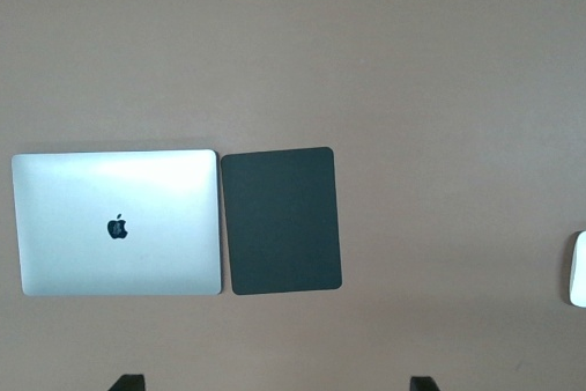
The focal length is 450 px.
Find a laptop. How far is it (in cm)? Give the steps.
Location: (112, 222)
Opposite edges: (17, 226), (219, 221)
Apparent size = √((219 − 17)² + (226 − 221)²) = 202 px
Physical size ≈ 30.5 cm
Distance = focal length × physical size ÷ apparent size = 450 × 30.5 ÷ 202 = 67.9 cm
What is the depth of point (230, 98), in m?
0.642
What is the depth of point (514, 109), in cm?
63.7
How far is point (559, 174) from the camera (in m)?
0.645
